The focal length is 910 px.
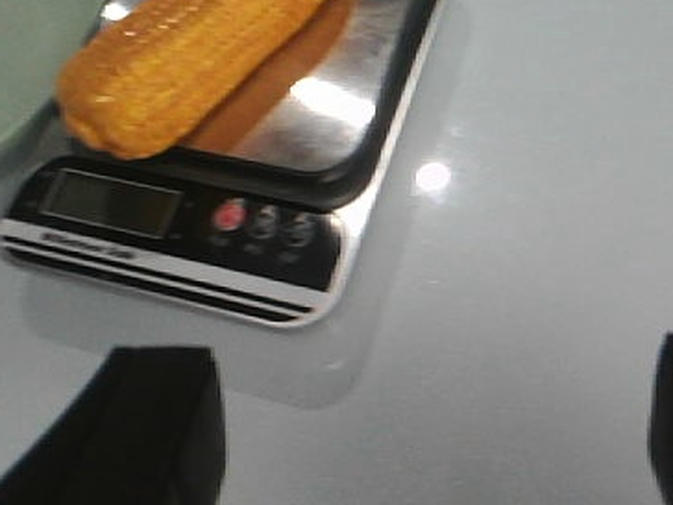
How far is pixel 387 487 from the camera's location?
321 millimetres

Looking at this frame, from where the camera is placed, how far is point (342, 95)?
0.354m

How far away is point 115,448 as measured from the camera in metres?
0.096

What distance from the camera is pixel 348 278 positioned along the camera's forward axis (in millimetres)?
359

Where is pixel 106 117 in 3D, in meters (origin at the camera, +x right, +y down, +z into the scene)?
(-0.082, -0.048, 0.331)

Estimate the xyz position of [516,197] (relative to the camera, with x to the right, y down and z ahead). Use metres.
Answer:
(0.072, -0.022, 0.361)

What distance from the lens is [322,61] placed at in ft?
1.195

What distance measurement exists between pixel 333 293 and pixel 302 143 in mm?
60

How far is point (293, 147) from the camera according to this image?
13.68 inches

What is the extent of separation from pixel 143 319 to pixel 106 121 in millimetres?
83

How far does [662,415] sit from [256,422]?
0.235 m

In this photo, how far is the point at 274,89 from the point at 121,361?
26.1cm

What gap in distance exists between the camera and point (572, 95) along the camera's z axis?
37.8cm

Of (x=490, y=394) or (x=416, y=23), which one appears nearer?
(x=490, y=394)

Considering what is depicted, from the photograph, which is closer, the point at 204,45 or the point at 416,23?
the point at 204,45

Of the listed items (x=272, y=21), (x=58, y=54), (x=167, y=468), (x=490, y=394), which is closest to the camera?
(x=167, y=468)

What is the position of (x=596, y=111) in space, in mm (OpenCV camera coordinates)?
(109, -59, 372)

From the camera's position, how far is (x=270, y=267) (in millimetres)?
341

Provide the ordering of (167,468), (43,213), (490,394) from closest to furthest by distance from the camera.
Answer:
(167,468) < (490,394) < (43,213)

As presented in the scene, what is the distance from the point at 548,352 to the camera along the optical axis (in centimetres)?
33.0

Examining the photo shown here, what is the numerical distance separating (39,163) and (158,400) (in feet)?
0.996

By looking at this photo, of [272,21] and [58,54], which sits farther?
[58,54]

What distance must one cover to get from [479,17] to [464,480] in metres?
0.208
